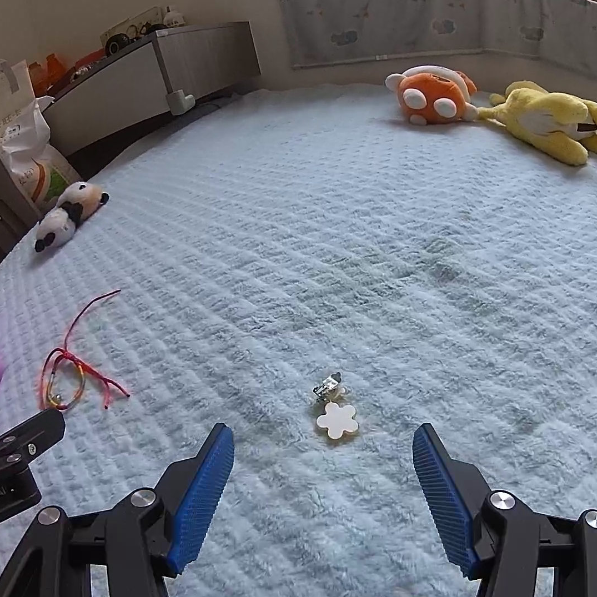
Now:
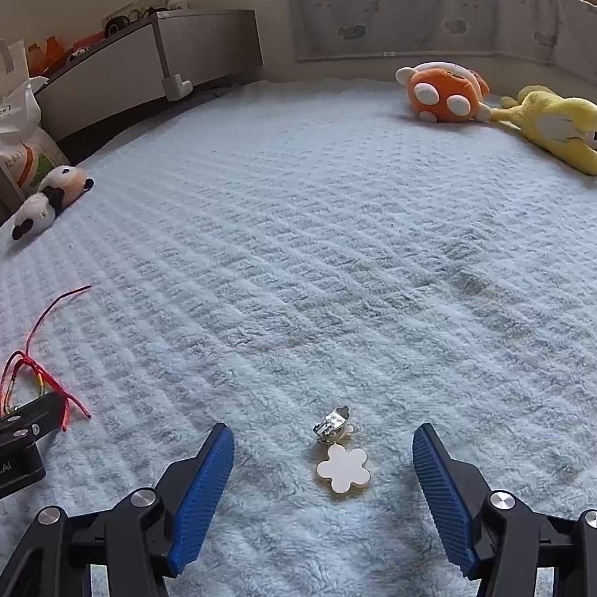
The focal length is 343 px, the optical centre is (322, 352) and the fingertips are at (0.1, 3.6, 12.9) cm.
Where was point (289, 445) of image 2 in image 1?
[295, 404]
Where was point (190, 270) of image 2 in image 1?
[208, 273]
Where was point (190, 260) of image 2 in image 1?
[208, 264]
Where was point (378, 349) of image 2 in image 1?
[365, 329]
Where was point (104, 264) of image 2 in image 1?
[131, 271]
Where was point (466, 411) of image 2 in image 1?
[437, 374]
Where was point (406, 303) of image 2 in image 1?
[389, 291]
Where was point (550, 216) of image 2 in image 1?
[525, 208]
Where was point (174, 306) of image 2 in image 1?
[197, 303]
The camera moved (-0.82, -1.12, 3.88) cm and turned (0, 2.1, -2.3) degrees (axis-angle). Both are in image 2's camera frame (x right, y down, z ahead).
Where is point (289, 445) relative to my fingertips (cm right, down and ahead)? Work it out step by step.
In image 1: (295, 404)
Lens distortion: small
Without the rotation = (295, 404) rotated by (0, -2.1, 2.3) degrees = (280, 403)
Parallax in y = 403 - 445 = -42 px
Pixels from centre = 403 - 352 = 51 px
Depth = (focal length * move down - pixels from centre * move ahead) / parallax = (343 * (-1.12) - 51 * 3.88) / (-42) = (-384.16 - 197.88) / (-42) = -582.04 / (-42) = 13.9 cm
Right of the camera = (x - centre x) * depth / focal length = (289 - 322) * 13.9 / 343 = -1.3 cm
Down from the camera = (y - centre y) * depth / focal length = (445 - 352) * 13.9 / 343 = 3.8 cm
From the fingertips = (right, down, depth) - fingertips = (-1.3, 3.8, 13.9) - (0.1, 3.6, 12.9) = (-1.4, 0.2, 1.0) cm
Between the fingers? maybe
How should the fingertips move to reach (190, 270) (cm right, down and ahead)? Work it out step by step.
In image 1: (208, 273)
Lens distortion: small
Without the rotation = (208, 273) rotated by (0, -2.1, 2.3) degrees = (197, 267)
Parallax in x = 197 - 190 = 7 px, too small to triangulate
Depth: about 20.7 cm
Right of the camera: about -8.7 cm
Down from the camera: about -5.3 cm
From the fingertips = (right, down, depth) - fingertips = (-8.7, -5.3, 20.7) - (0.1, 3.6, 12.9) = (-8.8, -8.9, 7.8) cm
Between the fingers? no
